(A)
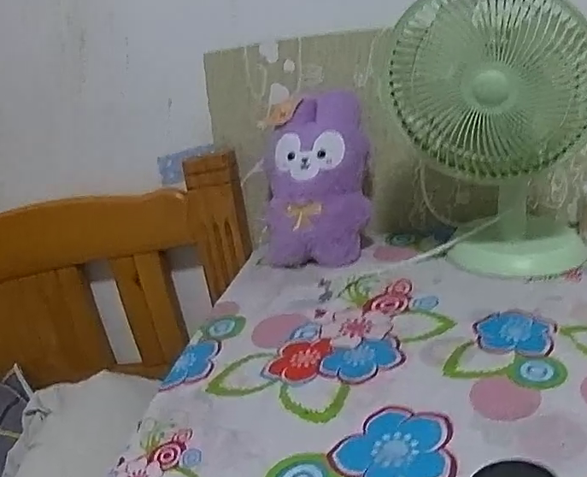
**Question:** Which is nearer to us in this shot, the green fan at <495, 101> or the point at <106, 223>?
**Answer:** the green fan at <495, 101>

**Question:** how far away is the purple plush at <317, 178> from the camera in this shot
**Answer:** 62.8cm

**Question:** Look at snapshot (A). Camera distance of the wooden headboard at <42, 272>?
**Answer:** 83.3cm

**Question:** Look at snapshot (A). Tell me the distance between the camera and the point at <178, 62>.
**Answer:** 71.9cm

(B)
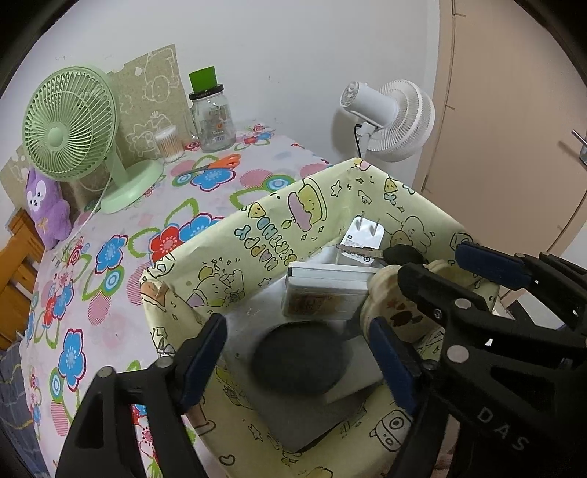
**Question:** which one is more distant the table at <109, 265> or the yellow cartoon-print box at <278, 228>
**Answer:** the table

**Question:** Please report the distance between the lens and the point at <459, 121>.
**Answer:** 66.9cm

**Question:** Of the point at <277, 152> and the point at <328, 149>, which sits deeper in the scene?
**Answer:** the point at <328, 149>

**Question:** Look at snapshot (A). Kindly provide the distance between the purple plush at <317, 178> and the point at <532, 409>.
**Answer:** 38.4cm

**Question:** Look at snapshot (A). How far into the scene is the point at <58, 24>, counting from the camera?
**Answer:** 73.0cm

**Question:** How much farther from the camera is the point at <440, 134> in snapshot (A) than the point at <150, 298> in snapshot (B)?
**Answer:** 38.1cm

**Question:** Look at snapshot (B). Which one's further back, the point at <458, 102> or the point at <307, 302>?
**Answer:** the point at <458, 102>

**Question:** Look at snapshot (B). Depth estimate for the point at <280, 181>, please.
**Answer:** 32.7cm

